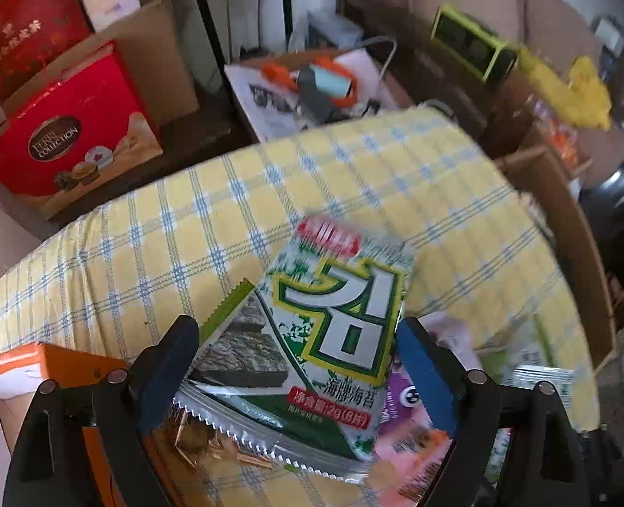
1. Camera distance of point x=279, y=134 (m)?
0.413 m
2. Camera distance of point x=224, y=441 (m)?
0.117 m
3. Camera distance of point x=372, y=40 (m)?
0.545 m
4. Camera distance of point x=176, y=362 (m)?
0.083 m
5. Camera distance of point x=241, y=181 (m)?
0.201 m
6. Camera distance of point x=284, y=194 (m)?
0.197 m
